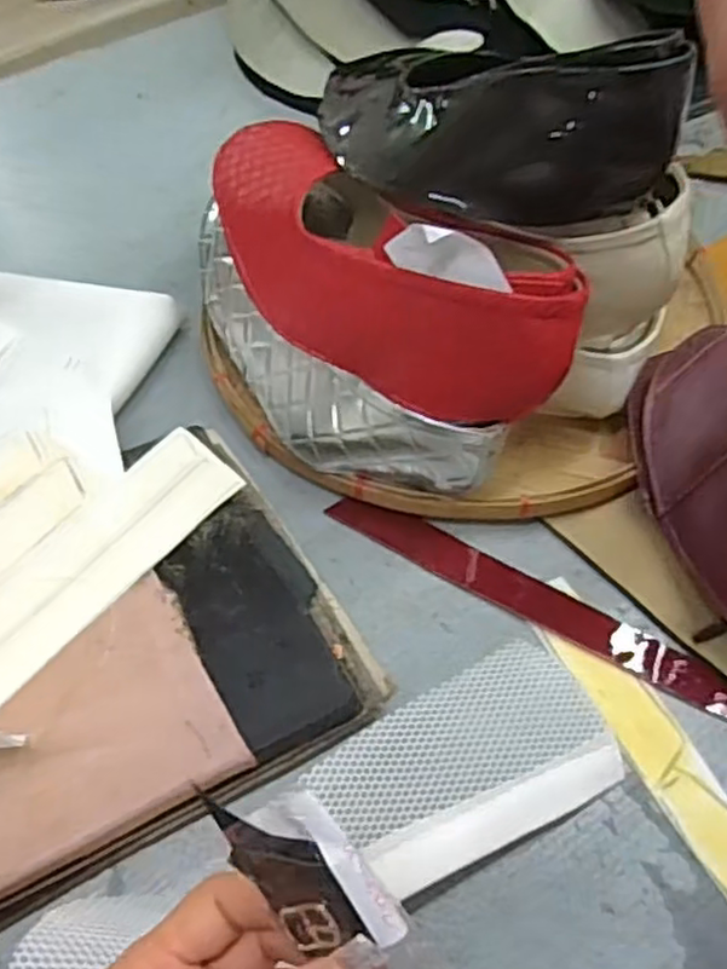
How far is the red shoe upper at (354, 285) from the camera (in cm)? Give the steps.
Opposite edges: (212, 188), (569, 370)
Physical span ≈ 22.1 cm
Span in the image = sqrt((569 - 212)^2 + (370 - 188)^2) = 401 px
Focal length ≈ 820 px
Distance from the camera = focal length * physical span / span in the image = 820 * 22.1 / 401 = 45.2 cm
